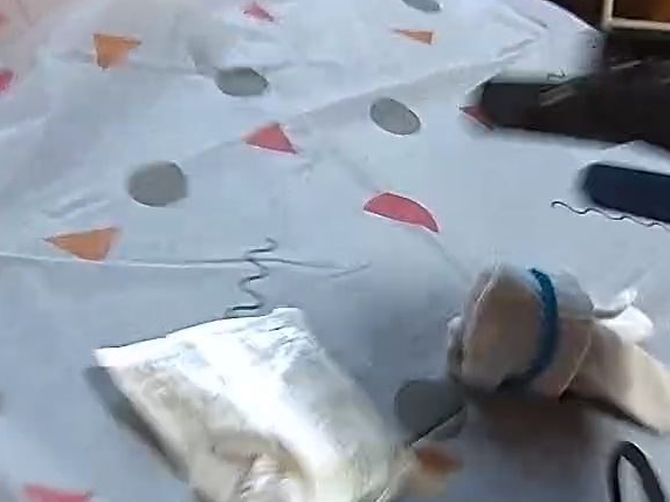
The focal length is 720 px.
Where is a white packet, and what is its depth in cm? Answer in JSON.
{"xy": [268, 427], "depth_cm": 25.9}
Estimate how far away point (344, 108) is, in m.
0.407
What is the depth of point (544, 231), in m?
0.374
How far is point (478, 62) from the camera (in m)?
0.465
